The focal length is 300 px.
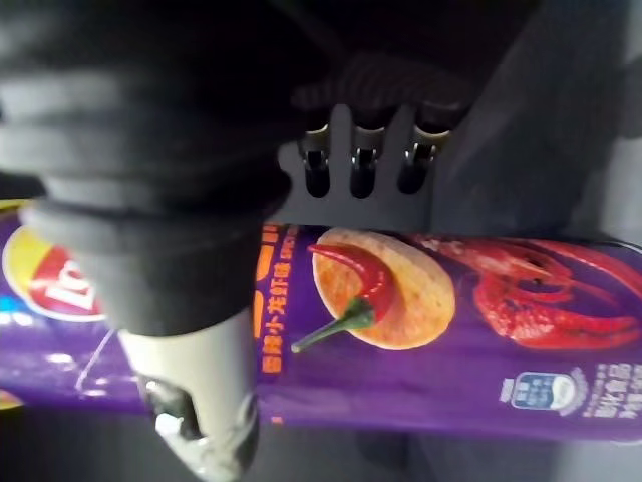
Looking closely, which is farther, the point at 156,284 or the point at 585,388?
the point at 585,388

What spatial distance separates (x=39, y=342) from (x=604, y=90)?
218mm

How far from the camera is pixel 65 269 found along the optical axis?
3.63 inches

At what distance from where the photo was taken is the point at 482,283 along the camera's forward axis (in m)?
0.095

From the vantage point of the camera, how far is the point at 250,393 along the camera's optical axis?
74 mm

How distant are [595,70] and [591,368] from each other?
12.0cm

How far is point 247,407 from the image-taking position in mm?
75

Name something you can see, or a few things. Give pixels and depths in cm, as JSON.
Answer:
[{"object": "can", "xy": [431, 332], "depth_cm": 9.0}]

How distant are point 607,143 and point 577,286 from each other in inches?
2.75

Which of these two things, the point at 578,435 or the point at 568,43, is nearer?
the point at 578,435

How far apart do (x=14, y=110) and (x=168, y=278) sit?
3.0cm

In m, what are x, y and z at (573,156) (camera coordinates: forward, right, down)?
(0.138, 0.117, -0.044)

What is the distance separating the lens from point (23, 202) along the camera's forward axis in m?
0.101

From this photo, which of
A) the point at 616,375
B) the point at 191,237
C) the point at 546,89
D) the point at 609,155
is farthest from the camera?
the point at 546,89

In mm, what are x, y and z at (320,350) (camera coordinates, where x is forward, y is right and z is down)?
(89, 2, 28)

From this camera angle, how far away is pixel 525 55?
16.5 cm

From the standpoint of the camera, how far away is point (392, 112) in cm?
11.4

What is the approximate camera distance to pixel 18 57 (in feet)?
0.115
